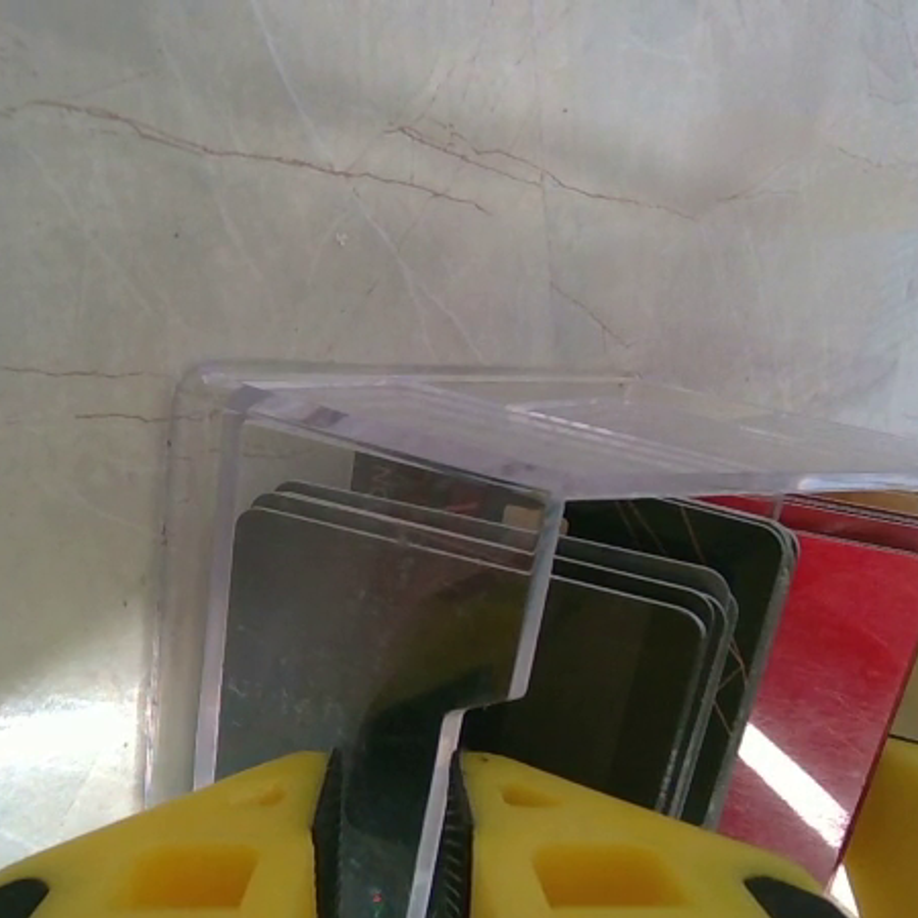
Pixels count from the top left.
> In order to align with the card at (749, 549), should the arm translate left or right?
Right, judging by the image.
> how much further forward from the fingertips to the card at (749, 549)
1.8cm or so.
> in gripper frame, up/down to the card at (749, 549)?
2.2cm up in the wrist view.
